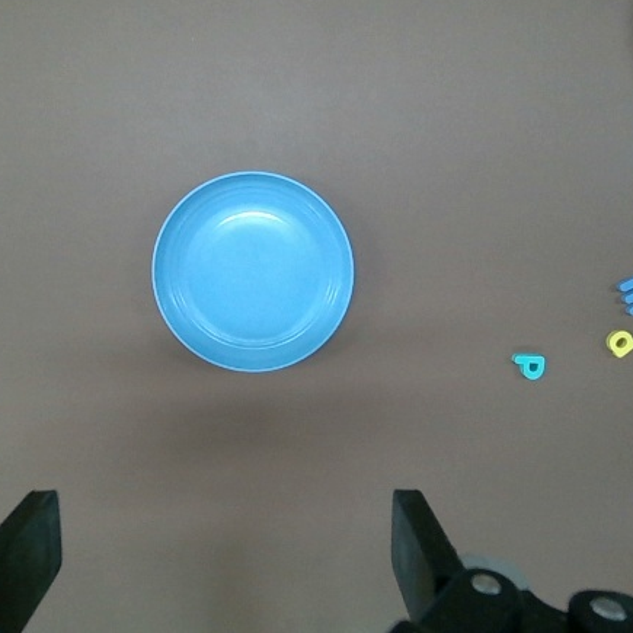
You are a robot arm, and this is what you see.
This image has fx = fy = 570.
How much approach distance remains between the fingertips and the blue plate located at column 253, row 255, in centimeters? The blue plate located at column 253, row 255 is 40.9 centimeters ahead.
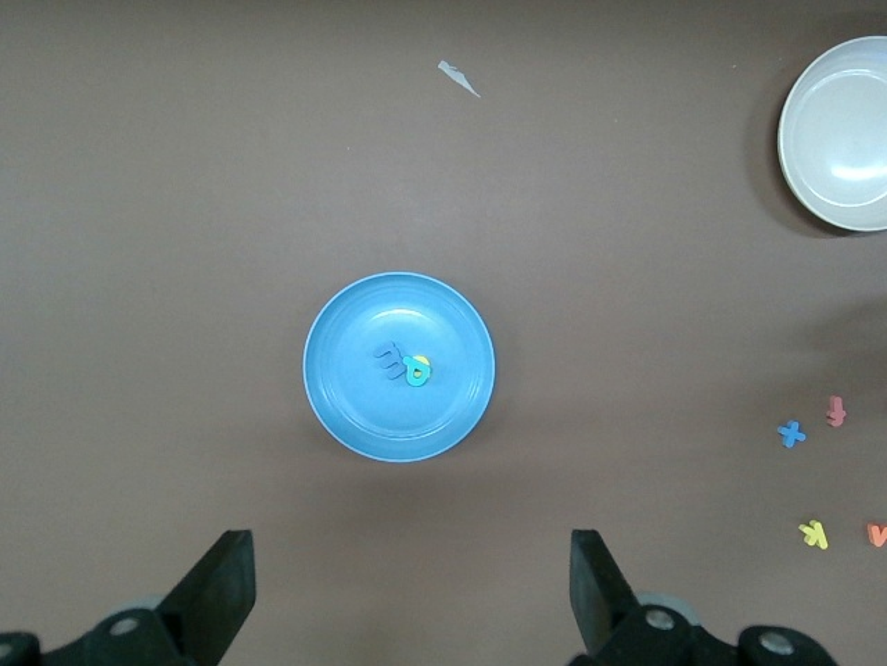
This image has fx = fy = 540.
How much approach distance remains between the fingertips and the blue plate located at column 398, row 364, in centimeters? The blue plate located at column 398, row 364 is 40.7 centimeters ahead.
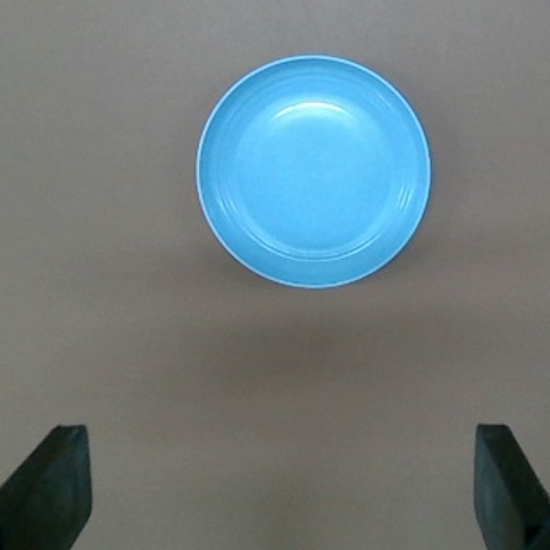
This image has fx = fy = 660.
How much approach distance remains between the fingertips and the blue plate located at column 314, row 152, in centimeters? The blue plate located at column 314, row 152 is 40.9 centimeters ahead.
